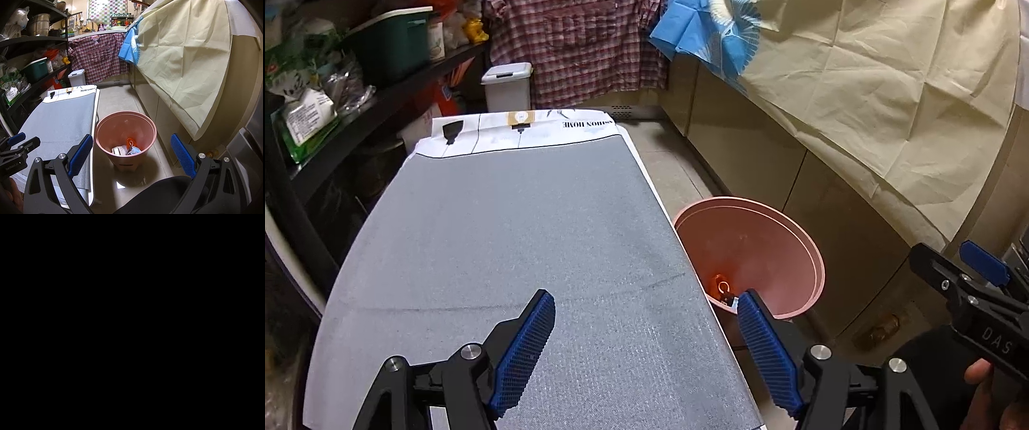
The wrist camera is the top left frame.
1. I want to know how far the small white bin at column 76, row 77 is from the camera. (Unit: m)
1.041 m.
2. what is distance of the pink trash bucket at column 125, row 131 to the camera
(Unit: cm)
54.2 cm.
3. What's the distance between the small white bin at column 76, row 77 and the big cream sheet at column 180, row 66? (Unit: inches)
45.3 in.
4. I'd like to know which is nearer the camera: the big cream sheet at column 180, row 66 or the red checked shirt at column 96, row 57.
The big cream sheet.
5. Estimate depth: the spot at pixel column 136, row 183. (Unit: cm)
42.7 cm.
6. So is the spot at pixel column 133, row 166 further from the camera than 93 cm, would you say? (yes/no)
No.
